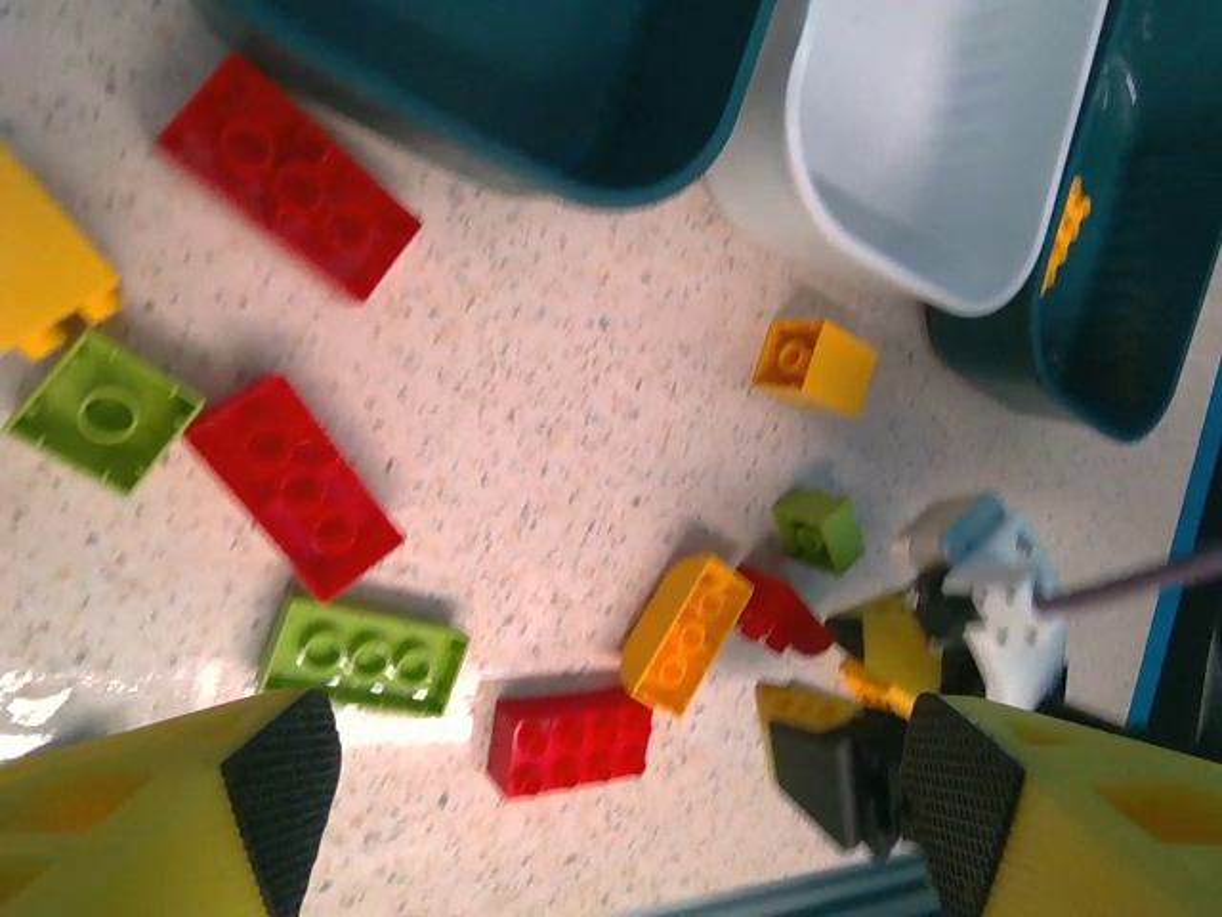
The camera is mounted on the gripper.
### What's the biggest dimension of the red brick at (566, 742)? Tell me briefly.
around 6.6 centimetres

### Where along the depth axis is the red brick at (566, 742), counting from the camera? Tell me briefly.
Its depth is about 28.3 centimetres.

### how wide the red brick at (566, 742) is? Tell me briefly.
It's about 3.4 centimetres across.

